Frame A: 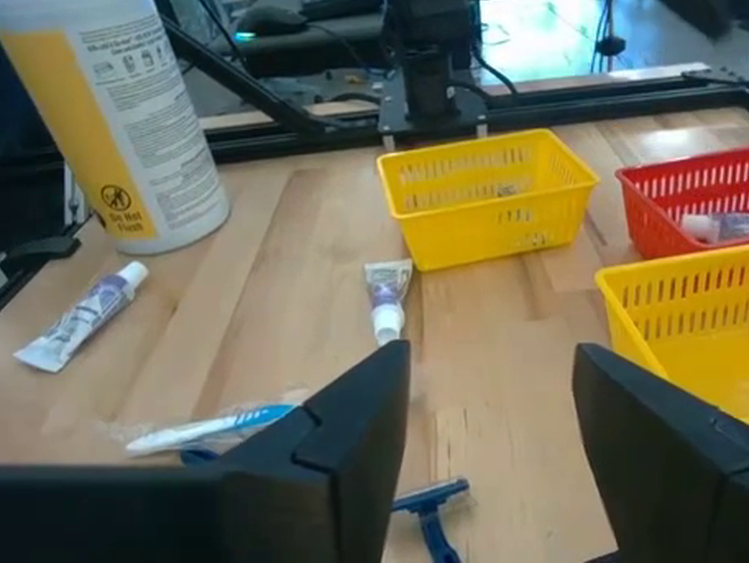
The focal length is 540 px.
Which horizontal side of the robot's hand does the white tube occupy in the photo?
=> Left.
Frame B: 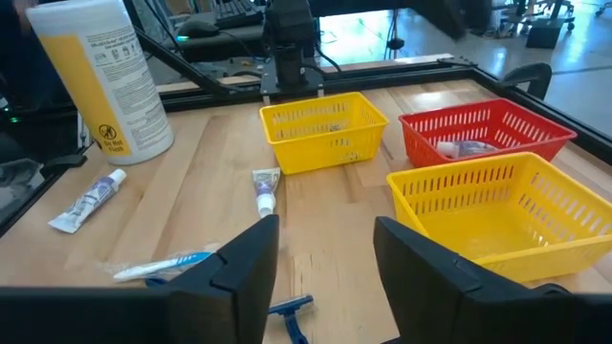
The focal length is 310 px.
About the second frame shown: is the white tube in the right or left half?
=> Left.
